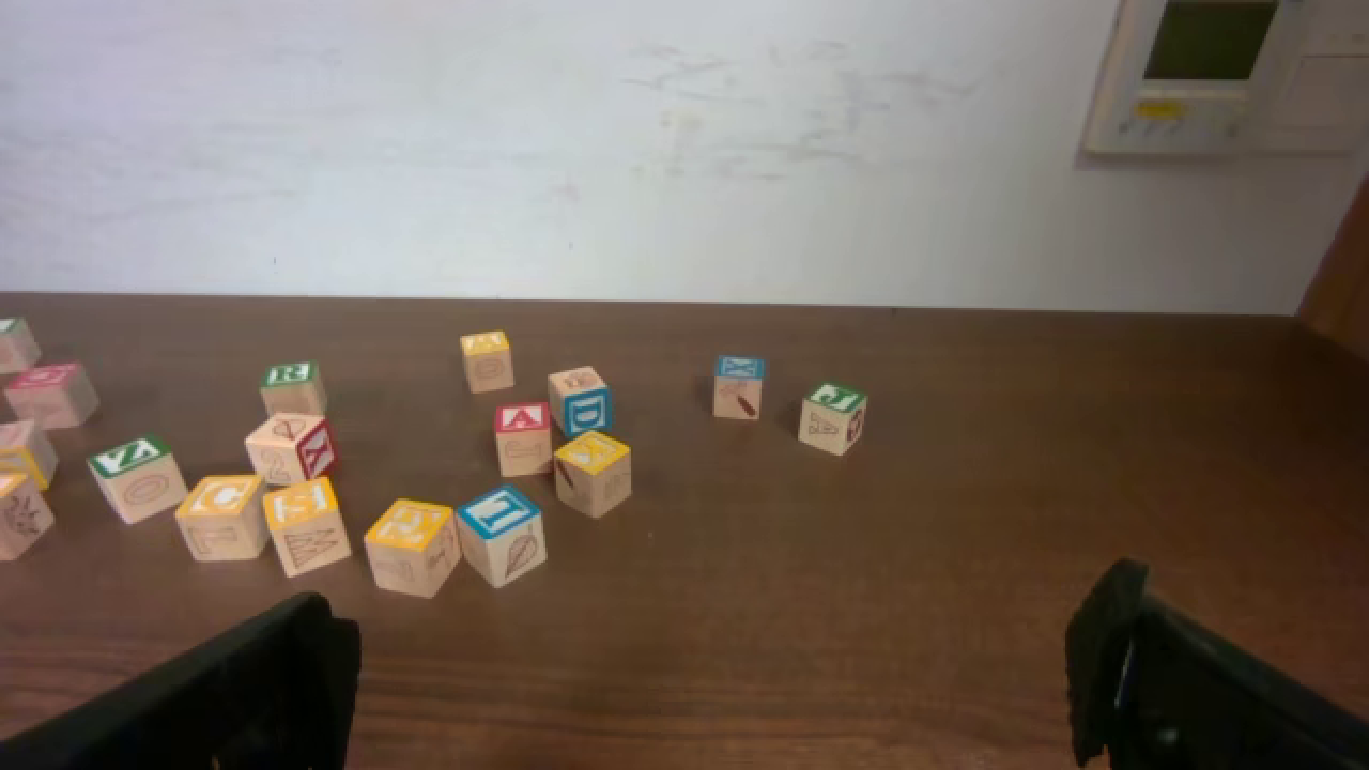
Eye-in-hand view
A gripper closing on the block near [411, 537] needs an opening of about 44 millimetres.
